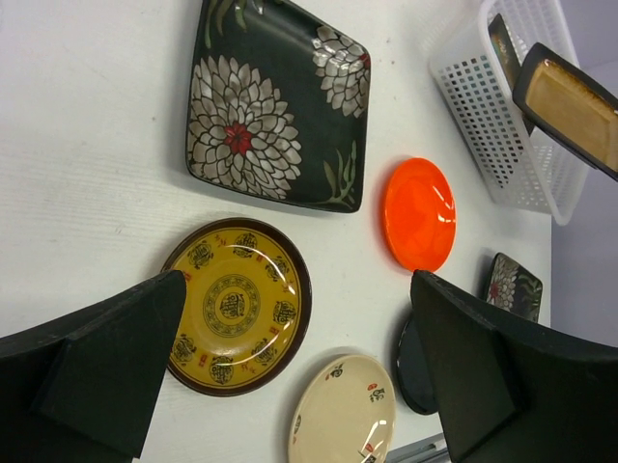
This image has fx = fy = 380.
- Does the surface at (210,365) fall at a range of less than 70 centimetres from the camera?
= Yes.
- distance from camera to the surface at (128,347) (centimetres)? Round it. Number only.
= 10
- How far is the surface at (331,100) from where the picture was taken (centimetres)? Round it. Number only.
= 39
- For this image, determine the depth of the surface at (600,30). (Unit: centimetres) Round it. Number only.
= 70
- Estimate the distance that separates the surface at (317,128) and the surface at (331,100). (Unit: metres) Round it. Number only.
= 0.04
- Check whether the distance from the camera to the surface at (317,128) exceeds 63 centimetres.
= No.
